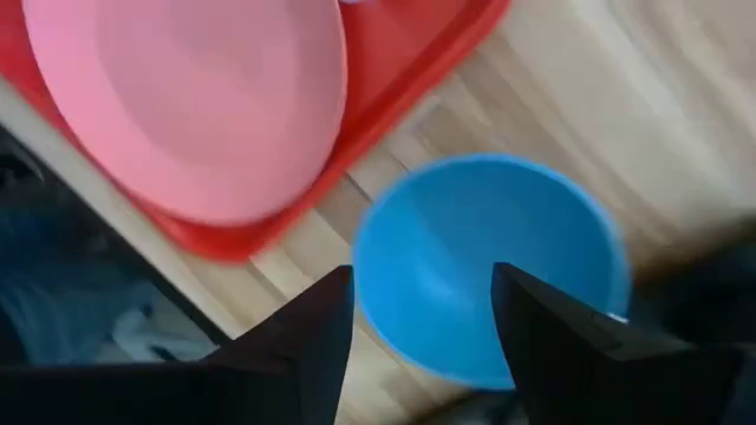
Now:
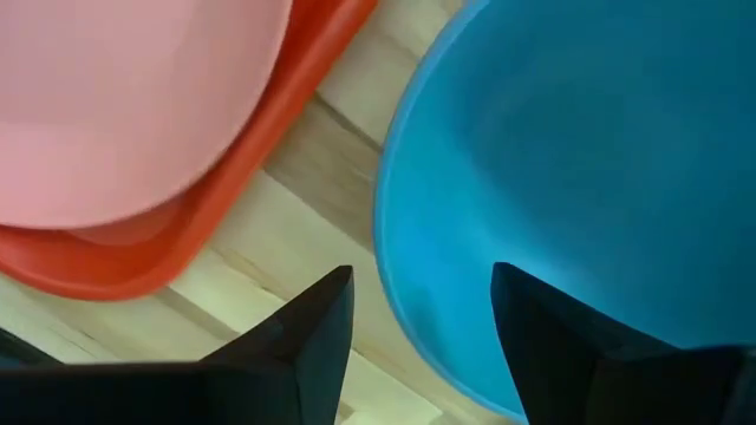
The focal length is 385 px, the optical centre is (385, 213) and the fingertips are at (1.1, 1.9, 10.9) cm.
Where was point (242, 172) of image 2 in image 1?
[302, 209]
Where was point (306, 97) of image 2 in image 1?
[340, 175]
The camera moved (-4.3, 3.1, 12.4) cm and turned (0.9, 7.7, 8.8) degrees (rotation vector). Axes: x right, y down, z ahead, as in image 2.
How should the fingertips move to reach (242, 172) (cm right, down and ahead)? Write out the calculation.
Same point in image 1: (302, 209)
Lens distortion: small
With the camera's turn undone = (302, 209) rotated by (-0.9, -7.7, -8.8) degrees = (247, 232)
Shift in y = 232 − 172 = 60 px
Pixels from centre = 232 − 213 = 19 px
Depth = (focal length × move down − pixels from centre × move ahead) ÷ shift = (385 × 3.1 − 19 × 12.4) ÷ 60 = (1193.5 − 235.6) ÷ 60 = 957.9 ÷ 60 = 16.0 cm
Right of the camera = (x − centre x) × depth ÷ focal length = (242 − 385) × 16.0 ÷ 385 = -5.9 cm
Down from the camera = (y − centre y) × depth ÷ focal length = (172 − 213) × 16.0 ÷ 385 = -1.7 cm
Offset = (right, down, depth) − fingertips = (-5.9, -1.7, 16.0) − (1.1, 1.9, 10.9) = (-7.0, -3.6, 5.1) cm
Between the fingers? no
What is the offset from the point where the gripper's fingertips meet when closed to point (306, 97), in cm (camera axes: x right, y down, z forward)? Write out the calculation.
Same point in image 1: (340, 175)
Lens distortion: small
With the camera's turn undone = (340, 175) rotated by (-0.9, -7.7, -8.8) degrees = (282, 192)
Shift in y = 192 − 97 = 95 px
Pixels from centre = 192 − 213 = -21 px
Depth = (focal length × move down − pixels from centre × move ahead) ÷ shift = (385 × 3.1 − (-21) × 12.4) ÷ 95 = (1193.5 − (-260.4)) ÷ 95 = 1453.9 ÷ 95 = 15.3 cm
Right of the camera = (x − centre x) × depth ÷ focal length = (306 − 385) × 15.3 ÷ 385 = -3.1 cm
Down from the camera = (y − centre y) × depth ÷ focal length = (97 − 213) × 15.3 ÷ 385 = -4.6 cm
Offset = (right, down, depth) − fingertips = (-3.1, -4.6, 15.3) − (1.1, 1.9, 10.9) = (-4.2, -6.5, 4.4) cm
Between the fingers? no
